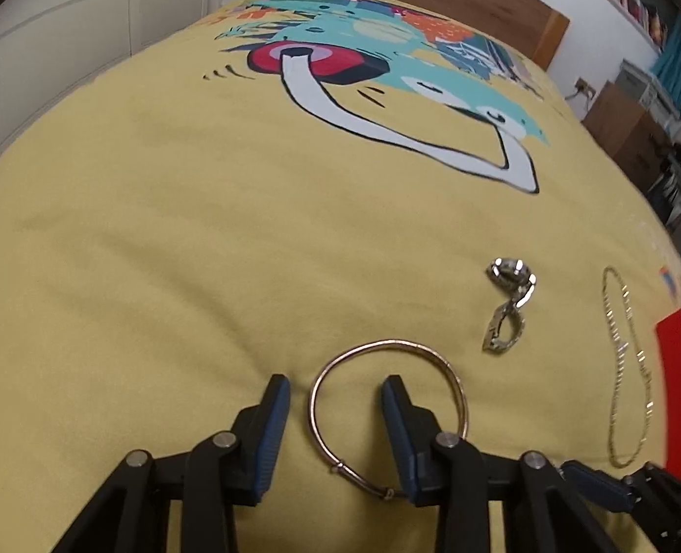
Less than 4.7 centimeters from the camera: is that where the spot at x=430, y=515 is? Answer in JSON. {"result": false}
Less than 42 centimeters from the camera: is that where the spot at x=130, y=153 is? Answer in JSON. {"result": true}
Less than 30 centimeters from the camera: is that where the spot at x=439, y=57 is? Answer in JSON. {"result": false}
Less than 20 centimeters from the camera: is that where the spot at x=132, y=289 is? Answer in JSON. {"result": true}
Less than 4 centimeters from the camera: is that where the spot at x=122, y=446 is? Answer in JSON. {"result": false}
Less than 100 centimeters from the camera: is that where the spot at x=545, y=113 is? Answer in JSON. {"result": true}
